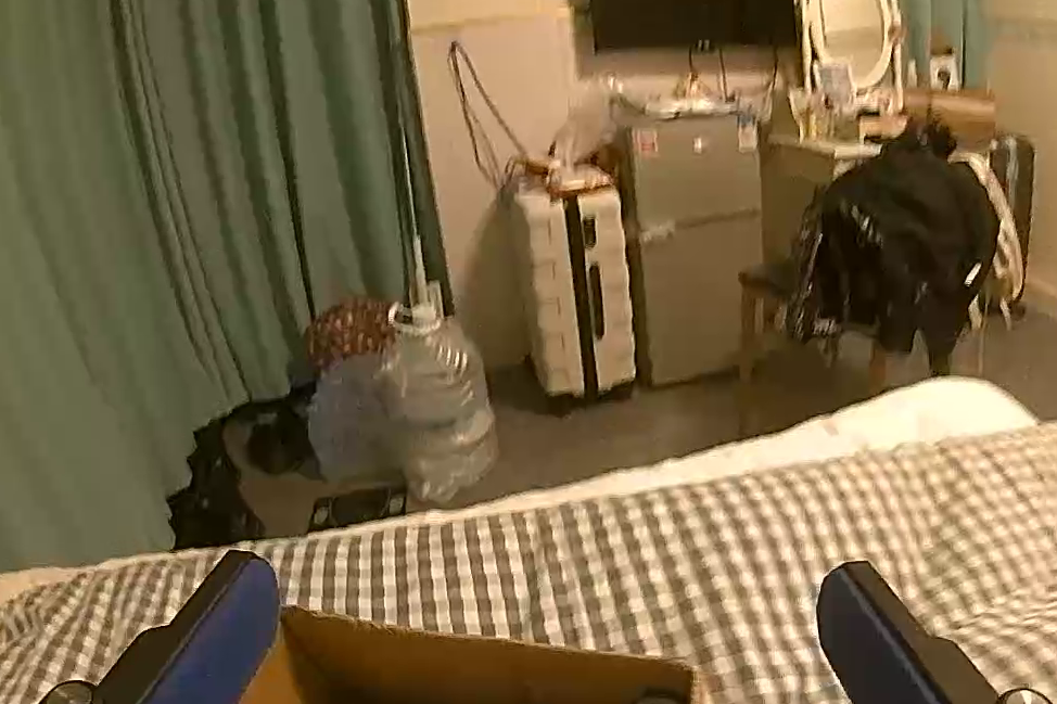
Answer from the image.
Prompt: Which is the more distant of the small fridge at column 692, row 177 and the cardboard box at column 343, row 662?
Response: The small fridge.

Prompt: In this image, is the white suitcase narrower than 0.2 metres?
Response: No.

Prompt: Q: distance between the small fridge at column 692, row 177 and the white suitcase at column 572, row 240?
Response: 0.38 metres.

